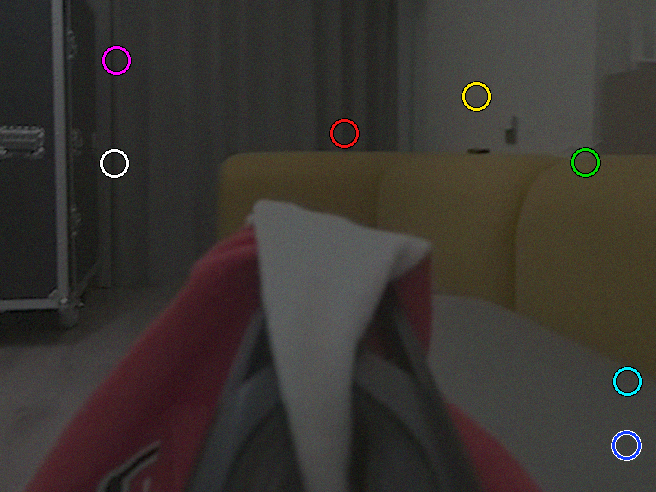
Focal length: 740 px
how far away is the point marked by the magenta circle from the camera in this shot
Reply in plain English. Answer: The estimated depth of the point marked by the magenta circle from the camera is 3.38 m.
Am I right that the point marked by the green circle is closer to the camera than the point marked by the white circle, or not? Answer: Yes
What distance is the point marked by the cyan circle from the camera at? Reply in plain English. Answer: The camera depth at the point marked by the cyan circle is 1.04 m.
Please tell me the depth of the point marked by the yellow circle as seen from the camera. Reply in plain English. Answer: The range from the camera to the point marked by the yellow circle is 2.65 m.
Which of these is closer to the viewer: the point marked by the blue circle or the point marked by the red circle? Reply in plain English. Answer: Between the point marked by the blue circle and the point marked by the red circle, the one that comes first in depth is the point marked by the blue circle.
